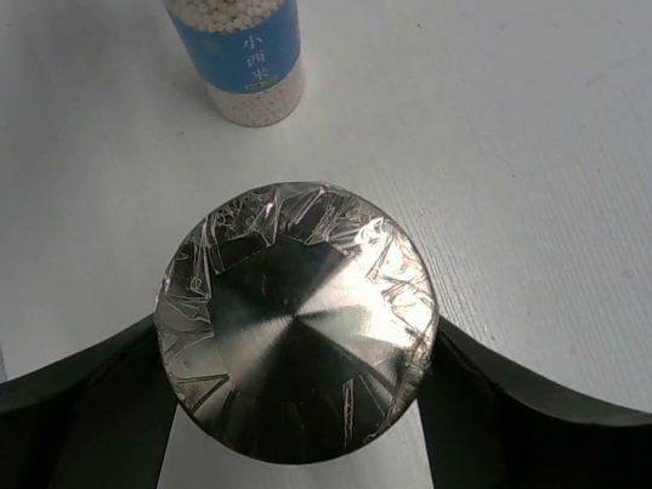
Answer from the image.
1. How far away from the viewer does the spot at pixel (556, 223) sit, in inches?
10.7
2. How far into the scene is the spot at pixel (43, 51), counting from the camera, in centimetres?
30.2
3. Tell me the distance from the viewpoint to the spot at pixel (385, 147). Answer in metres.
0.284
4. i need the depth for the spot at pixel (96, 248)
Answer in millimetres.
273
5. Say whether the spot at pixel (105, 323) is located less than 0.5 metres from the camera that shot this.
Yep
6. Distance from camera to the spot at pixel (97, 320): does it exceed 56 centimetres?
Nope
